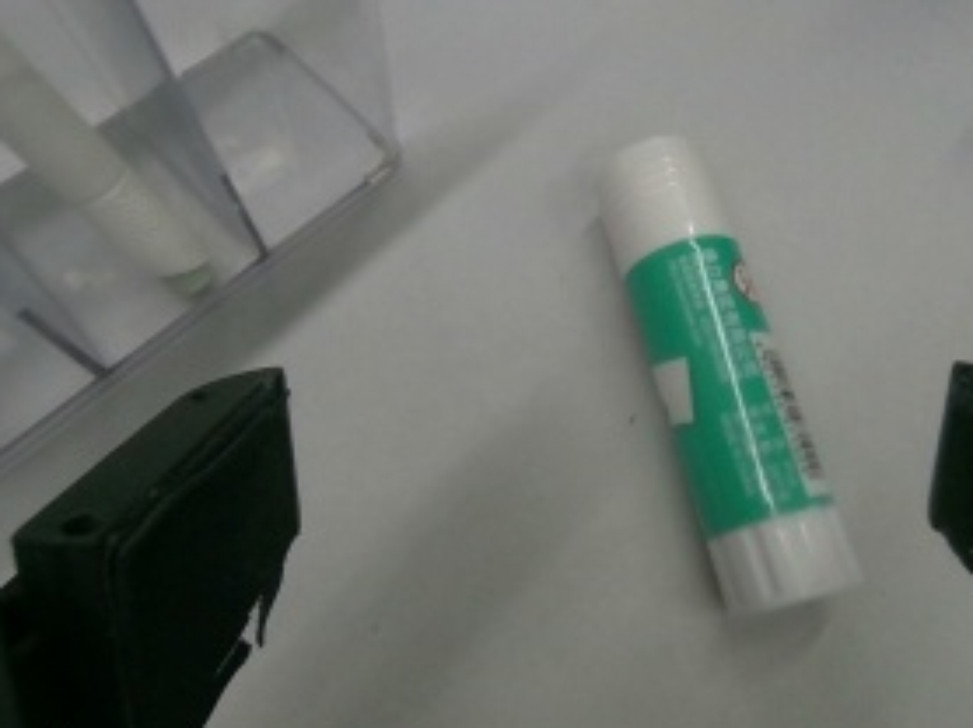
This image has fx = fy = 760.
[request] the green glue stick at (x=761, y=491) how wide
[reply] 0.023 meters
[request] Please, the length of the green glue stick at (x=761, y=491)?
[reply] 0.098 meters
